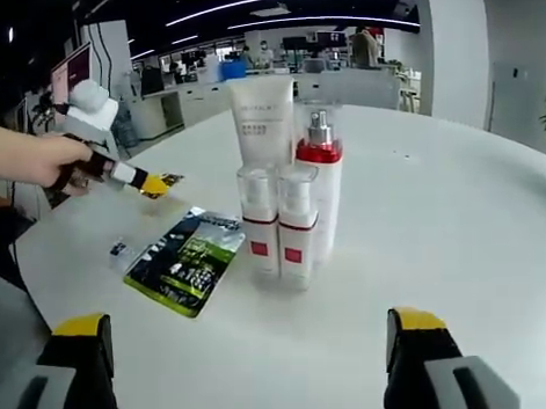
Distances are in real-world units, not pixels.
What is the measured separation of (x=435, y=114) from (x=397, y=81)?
5.139 ft

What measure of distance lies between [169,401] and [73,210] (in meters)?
0.457

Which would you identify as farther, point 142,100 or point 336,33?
point 336,33

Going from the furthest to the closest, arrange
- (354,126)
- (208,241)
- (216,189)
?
(354,126)
(216,189)
(208,241)

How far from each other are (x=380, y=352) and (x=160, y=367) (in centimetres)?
18.7

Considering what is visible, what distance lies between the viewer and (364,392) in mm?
136

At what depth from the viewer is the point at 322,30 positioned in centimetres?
406.4

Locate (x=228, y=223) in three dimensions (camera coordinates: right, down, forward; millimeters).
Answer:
(-59, 25, 325)

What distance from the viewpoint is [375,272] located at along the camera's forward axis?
23.9 cm

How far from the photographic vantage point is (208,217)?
34.0cm

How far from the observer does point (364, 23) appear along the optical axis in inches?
151.59

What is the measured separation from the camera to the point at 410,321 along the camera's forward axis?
0.085 m

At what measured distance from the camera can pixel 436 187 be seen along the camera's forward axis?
0.375 meters

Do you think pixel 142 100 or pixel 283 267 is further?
pixel 142 100

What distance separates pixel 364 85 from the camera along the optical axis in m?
1.087

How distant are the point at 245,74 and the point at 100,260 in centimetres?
290.3

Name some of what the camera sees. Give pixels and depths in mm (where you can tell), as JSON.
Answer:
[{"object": "white table", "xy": [459, 231]}, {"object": "tall white tube", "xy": [263, 129], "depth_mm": 205}, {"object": "red-capped pump bottle", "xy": [322, 191], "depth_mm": 204}]

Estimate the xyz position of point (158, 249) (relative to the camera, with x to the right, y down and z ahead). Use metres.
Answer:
(-0.146, 0.058, 0.284)
